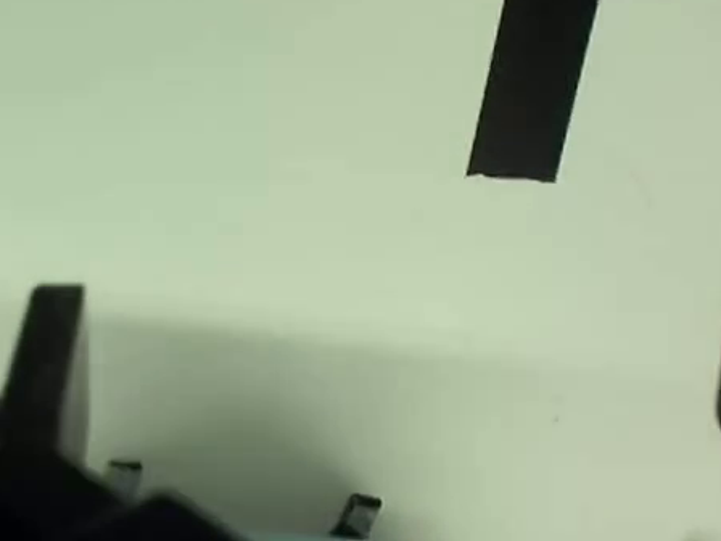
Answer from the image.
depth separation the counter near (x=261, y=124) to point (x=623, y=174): 81 millimetres
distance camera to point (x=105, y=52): 502 millimetres
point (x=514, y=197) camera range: 606 millimetres
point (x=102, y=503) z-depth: 106 millimetres
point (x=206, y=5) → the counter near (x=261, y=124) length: 62 millimetres
